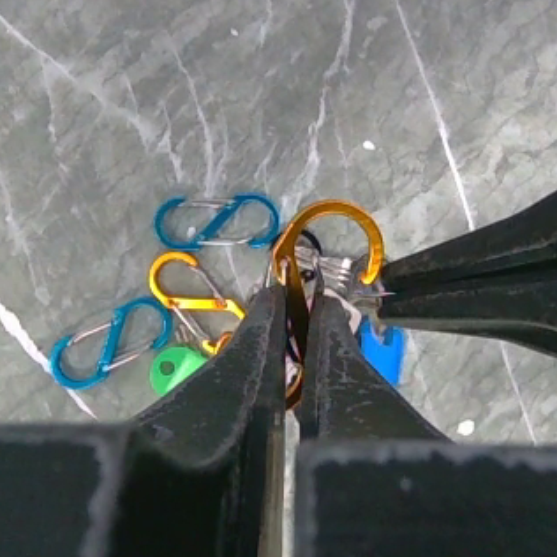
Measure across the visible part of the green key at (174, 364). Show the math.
True size ≈ 2.2 cm
Edge pixels: (151, 383), (193, 349)
Size in pixels = √((193 − 151)² + (383 − 349)²) = 54 px
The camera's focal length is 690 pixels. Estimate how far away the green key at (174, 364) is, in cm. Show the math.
Depth = focal length × true size ÷ size in pixels = 690 × 2.2 ÷ 54 = 28.1 cm
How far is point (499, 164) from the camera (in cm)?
31.0
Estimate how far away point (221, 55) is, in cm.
29.5
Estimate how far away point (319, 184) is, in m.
0.299
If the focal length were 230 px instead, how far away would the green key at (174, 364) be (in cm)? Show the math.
Depth = focal length × true size ÷ size in pixels = 230 × 2.2 ÷ 54 = 9.4 cm
